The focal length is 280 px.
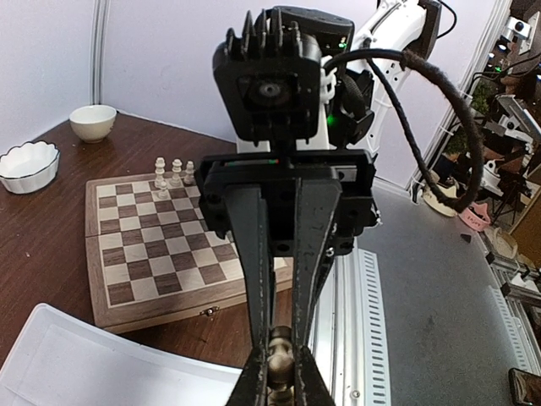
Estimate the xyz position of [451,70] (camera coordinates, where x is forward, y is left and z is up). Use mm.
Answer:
(568, -438, 357)

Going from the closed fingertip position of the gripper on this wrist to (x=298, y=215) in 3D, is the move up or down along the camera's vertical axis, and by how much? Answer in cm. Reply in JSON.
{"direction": "up", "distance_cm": 5.1}

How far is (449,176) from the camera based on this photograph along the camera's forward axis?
85.5cm

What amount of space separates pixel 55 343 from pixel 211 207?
0.279 meters

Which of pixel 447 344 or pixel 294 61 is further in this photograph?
pixel 447 344

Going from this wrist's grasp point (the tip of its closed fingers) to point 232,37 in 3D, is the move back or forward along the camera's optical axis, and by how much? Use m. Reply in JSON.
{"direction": "back", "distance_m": 0.017}

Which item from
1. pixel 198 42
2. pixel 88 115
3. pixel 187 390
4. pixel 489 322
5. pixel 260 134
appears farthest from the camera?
pixel 198 42

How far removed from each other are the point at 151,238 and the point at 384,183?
0.633m

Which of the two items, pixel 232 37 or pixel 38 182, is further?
pixel 38 182

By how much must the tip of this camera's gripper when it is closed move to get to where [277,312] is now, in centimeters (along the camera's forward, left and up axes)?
(27.8, 0.2, -8.4)

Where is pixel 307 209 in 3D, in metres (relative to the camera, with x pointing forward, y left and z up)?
(0.128, -0.013, 0.001)

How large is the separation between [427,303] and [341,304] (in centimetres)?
17.8

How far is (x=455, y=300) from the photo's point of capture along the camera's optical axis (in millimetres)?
467

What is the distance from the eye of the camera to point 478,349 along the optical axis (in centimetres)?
37.9

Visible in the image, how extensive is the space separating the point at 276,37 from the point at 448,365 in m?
0.481

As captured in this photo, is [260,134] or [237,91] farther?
[260,134]

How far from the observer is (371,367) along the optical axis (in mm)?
327

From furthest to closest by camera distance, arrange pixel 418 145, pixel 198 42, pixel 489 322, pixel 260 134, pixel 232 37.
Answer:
pixel 418 145
pixel 198 42
pixel 489 322
pixel 260 134
pixel 232 37

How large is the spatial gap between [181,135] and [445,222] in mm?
749

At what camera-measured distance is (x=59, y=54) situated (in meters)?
0.513

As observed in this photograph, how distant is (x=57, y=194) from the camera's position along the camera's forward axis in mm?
408

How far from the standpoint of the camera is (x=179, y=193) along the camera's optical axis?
46.6 centimetres

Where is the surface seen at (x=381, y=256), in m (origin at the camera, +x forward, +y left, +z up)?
(0.514, -0.196, -0.086)

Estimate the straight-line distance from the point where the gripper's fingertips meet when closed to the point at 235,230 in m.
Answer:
0.060

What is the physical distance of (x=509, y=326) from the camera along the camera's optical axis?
17.33 inches

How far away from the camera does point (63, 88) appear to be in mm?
583

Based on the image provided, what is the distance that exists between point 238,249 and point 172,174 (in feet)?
1.407
